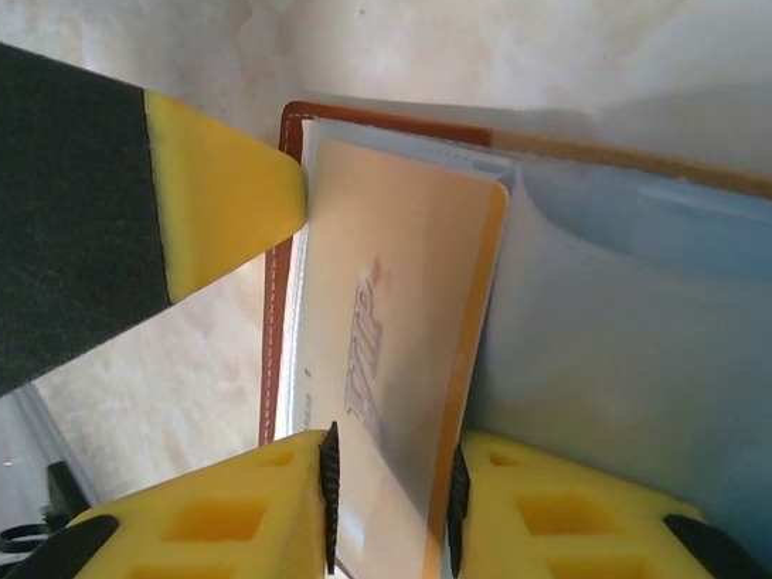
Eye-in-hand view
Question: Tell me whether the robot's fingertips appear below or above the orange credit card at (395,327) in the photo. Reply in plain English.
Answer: In the photo, the robot's fingertips are below the orange credit card at (395,327).

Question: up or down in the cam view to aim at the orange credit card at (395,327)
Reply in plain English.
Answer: Go up to aim at the orange credit card at (395,327).

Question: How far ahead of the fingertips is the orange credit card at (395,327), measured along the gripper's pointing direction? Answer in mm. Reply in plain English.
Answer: 14 millimeters or so.

